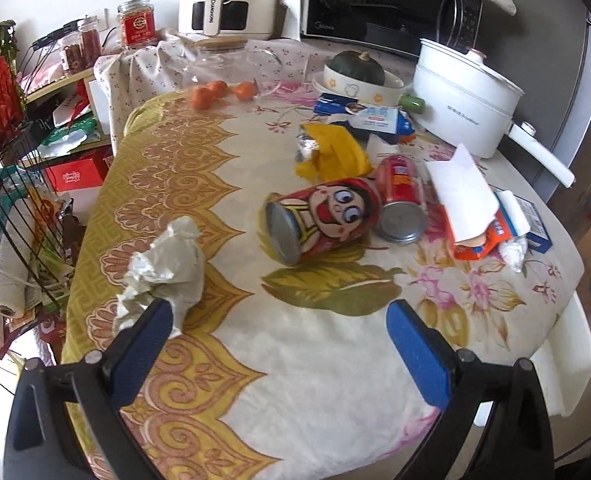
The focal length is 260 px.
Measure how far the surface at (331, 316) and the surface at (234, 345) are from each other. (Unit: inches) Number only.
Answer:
2.8
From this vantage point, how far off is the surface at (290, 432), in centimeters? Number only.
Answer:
12.4
